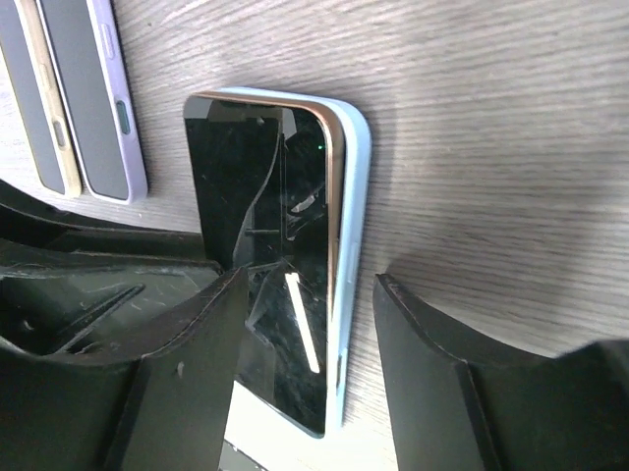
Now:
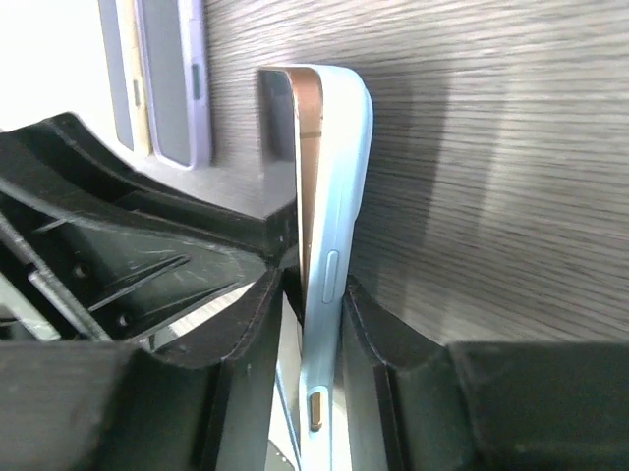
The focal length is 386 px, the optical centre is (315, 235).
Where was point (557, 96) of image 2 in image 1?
[437, 100]
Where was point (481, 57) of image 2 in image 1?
[375, 74]
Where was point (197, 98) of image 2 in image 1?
[126, 133]
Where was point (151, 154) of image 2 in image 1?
[83, 194]
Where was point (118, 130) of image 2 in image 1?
[42, 176]
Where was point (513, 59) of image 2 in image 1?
[400, 74]
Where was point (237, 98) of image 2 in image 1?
[166, 129]
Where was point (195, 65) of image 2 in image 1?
[119, 101]
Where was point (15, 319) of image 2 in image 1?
out of view
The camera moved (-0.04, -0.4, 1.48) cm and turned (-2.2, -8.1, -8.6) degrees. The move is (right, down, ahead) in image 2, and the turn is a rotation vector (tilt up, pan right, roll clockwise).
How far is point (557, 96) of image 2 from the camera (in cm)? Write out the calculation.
Match in image 1: (437, 100)
Lens distortion: small
Corrected for the turn = (437, 100) rotated by (2.2, 8.1, 8.6) degrees = (524, 100)
Parallax in x = 524 - 557 = -33 px
Pixels from centre = 524 - 315 = 209 px
Depth = (focal length * move right - pixels from centre * move ahead) / parallax = (386 * (-0.04) - 209 * 1.48) / (-33) = (-15.44 - 309.32) / (-33) = -324.76 / (-33) = 9.8 cm
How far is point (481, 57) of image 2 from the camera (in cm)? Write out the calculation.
Match in image 1: (375, 74)
Lens distortion: small
Corrected for the turn = (375, 74) rotated by (2.2, 8.1, 8.6) degrees = (460, 66)
Parallax in x = 460 - 481 = -21 px
Pixels from centre = 460 - 315 = 145 px
Depth = (focal length * move right - pixels from centre * move ahead) / parallax = (386 * (-0.04) - 145 * 1.48) / (-21) = (-15.44 - 214.6) / (-21) = -230.04 / (-21) = 11.0 cm
